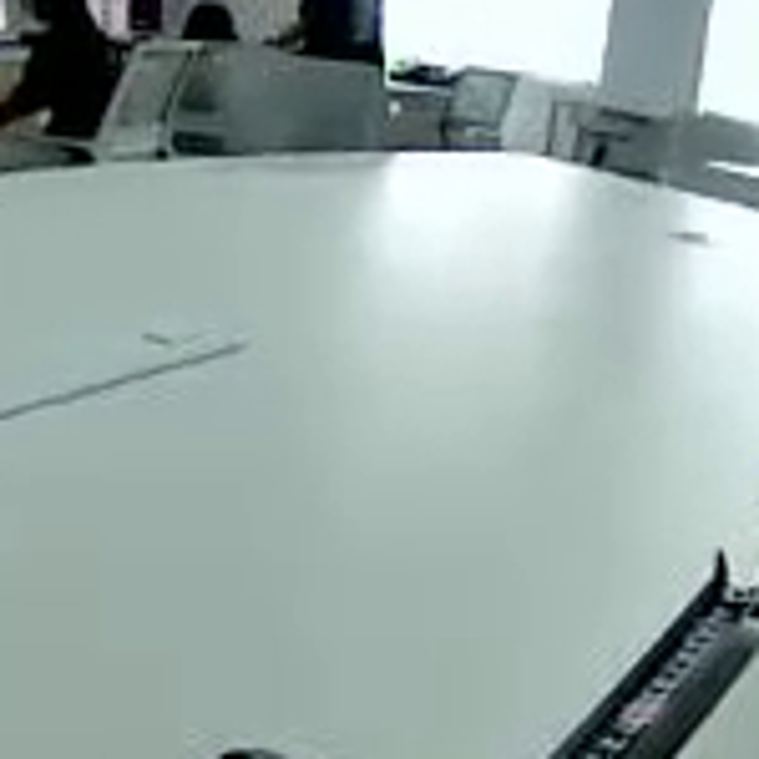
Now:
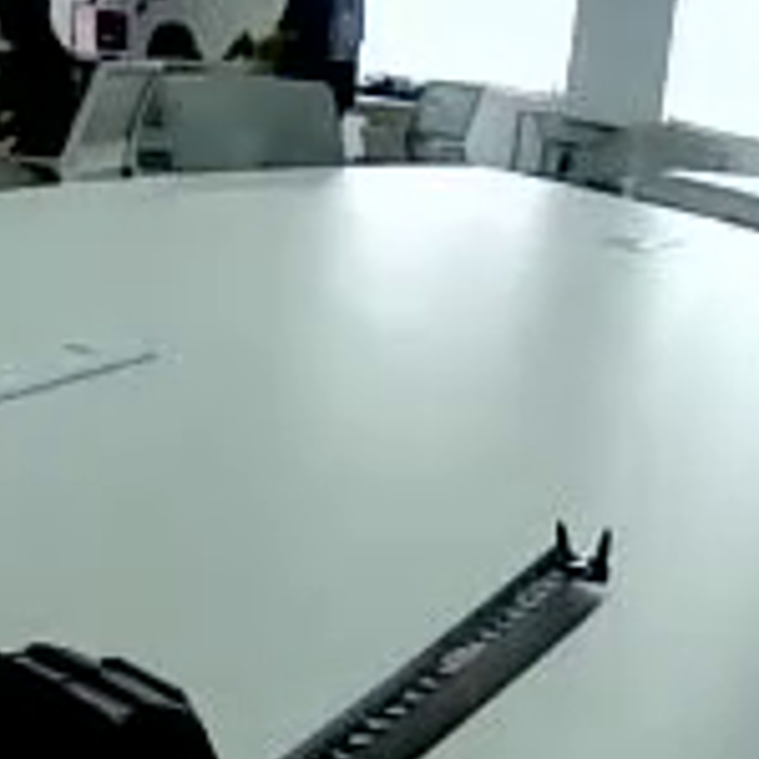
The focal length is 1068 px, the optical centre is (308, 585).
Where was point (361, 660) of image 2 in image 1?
[521, 712]
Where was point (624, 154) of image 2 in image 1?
[661, 145]
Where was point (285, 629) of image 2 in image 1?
[431, 674]
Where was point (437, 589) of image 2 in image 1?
[587, 624]
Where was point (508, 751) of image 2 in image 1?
out of view
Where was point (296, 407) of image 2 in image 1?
[396, 409]
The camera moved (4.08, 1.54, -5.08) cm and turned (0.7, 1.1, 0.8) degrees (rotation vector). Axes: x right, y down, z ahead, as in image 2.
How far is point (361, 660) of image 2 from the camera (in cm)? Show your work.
Same point in image 1: (521, 712)
Lens distortion: small
Without the rotation = (521, 712) rotated by (-0.7, -1.1, -0.8) degrees = (502, 722)
Disparity in x = 502 - 361 = 141 px
Pixels from centre = 502 - 308 = 194 px
Depth = (focal length * move right - pixels from centre * move ahead) / disparity = (1068 * 4.08 - 194 * (-5.08)) / 141 = (4357.44 - (-985.52)) / 141 = 5342.96 / 141 = 37.9 cm
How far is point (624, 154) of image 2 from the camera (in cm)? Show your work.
Same point in image 1: (661, 145)
Lens distortion: too large to triangulate
Estimated depth: about 523.5 cm
